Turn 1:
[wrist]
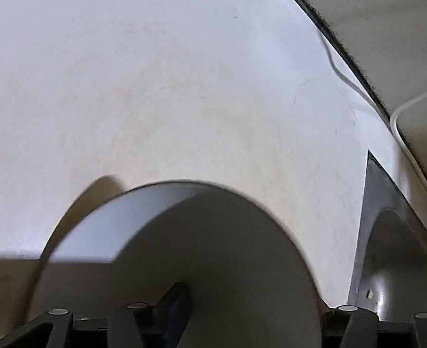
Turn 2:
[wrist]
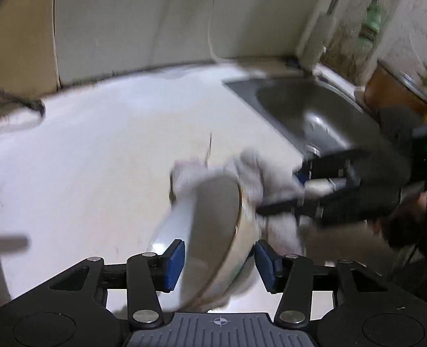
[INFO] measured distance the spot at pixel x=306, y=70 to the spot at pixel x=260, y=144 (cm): 43.8
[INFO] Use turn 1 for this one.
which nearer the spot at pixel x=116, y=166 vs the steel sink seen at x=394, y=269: spot at pixel x=116, y=166
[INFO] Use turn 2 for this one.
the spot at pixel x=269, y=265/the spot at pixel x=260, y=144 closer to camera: spot at pixel x=269, y=265
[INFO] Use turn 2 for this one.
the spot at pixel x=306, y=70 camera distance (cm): 66.7
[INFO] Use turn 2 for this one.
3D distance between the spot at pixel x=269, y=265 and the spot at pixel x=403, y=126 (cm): 20.7
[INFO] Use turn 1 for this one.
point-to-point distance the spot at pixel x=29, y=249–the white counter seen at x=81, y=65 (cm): 9.3
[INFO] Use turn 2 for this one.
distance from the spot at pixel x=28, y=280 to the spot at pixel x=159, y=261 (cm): 18.4
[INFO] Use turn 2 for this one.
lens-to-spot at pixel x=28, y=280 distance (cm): 17.5
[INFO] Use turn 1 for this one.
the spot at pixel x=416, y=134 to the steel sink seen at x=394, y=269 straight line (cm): 30.2
